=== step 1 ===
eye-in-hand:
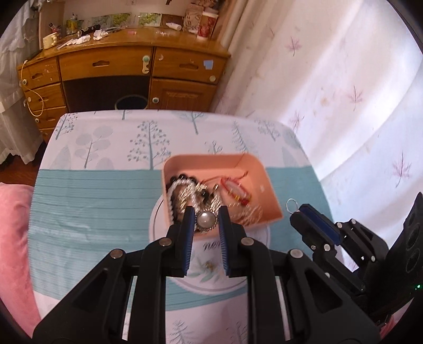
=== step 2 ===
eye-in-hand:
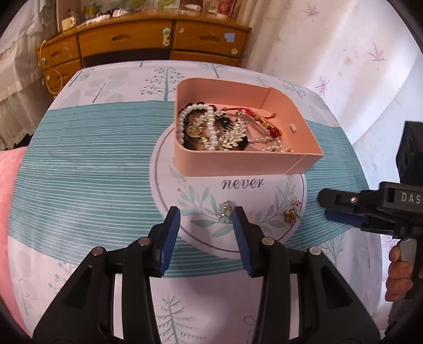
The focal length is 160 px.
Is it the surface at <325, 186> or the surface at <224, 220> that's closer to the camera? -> surface at <224, 220>
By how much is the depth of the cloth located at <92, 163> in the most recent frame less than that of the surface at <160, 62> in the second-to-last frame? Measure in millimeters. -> 442
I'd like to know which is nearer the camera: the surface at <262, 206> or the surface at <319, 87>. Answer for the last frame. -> surface at <262, 206>
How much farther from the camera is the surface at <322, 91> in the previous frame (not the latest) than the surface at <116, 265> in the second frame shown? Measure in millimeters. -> 286
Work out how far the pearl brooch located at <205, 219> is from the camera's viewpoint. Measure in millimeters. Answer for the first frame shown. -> 128
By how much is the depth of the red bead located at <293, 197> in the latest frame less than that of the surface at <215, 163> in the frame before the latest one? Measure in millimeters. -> 109
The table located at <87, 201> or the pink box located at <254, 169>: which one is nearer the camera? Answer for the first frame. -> table
